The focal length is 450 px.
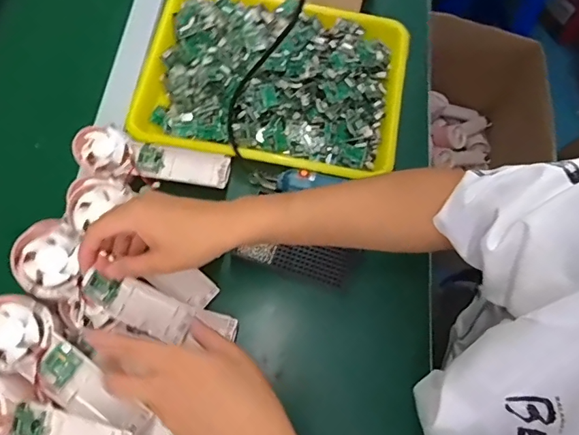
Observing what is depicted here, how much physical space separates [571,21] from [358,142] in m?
1.325

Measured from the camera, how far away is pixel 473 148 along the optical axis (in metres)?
1.223

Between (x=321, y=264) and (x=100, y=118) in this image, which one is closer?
(x=321, y=264)

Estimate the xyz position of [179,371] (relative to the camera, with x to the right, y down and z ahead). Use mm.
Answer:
(-82, 116, 334)

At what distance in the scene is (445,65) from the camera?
1125 millimetres

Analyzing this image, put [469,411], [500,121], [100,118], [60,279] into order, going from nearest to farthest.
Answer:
[469,411]
[60,279]
[100,118]
[500,121]

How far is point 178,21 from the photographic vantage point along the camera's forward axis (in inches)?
23.63

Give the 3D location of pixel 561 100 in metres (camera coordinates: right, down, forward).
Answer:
(0.831, -0.357, 1.360)

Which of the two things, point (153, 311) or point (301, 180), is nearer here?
point (153, 311)

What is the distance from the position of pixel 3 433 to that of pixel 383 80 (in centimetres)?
56.5

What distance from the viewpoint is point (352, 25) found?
0.599m

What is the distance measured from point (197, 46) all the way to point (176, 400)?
1.387ft

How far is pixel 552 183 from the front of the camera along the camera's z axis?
330 millimetres

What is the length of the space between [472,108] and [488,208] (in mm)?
974

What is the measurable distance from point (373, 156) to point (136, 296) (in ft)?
1.067

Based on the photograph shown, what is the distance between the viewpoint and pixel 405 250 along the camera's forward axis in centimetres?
43.6

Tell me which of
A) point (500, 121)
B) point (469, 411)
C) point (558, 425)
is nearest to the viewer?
point (558, 425)

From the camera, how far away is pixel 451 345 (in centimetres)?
55.8

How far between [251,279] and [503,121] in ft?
3.004

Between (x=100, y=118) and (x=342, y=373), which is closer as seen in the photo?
(x=342, y=373)

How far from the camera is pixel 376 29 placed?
2.011 feet

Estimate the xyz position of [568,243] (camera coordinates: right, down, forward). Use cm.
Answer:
(18.5, 1.7, 29.6)

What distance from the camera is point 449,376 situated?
0.331 m
